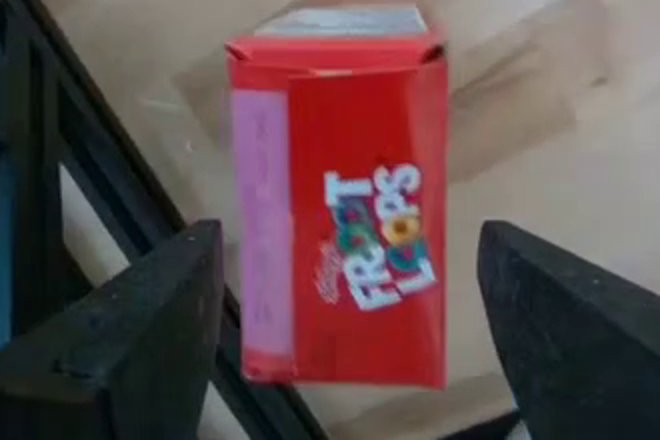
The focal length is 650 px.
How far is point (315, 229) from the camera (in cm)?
12.5
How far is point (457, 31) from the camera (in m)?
0.232
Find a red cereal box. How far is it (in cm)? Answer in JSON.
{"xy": [339, 71], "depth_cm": 11.7}
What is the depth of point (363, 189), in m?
0.121
